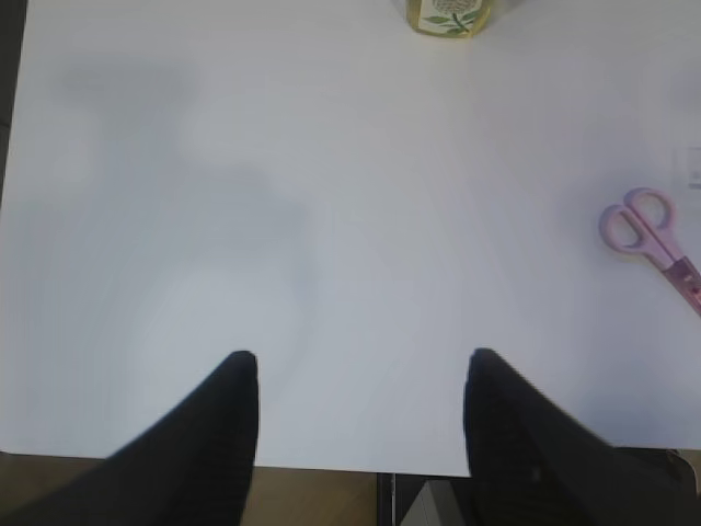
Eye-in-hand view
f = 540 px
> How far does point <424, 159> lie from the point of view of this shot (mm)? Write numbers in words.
Three hundred ninety-five millimetres
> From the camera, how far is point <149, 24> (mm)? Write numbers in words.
Four hundred fourteen millimetres
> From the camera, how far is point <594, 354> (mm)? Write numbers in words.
Three hundred seventy-seven millimetres
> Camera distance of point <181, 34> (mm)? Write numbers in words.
Four hundred twelve millimetres
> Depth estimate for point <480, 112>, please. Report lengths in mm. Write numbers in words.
Three hundred ninety-seven millimetres
